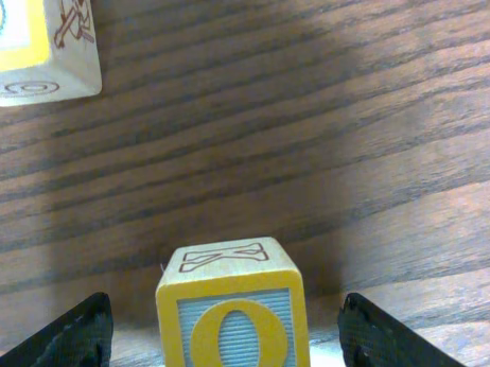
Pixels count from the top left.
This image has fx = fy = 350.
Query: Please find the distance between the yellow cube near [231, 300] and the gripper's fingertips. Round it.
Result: 3 centimetres.
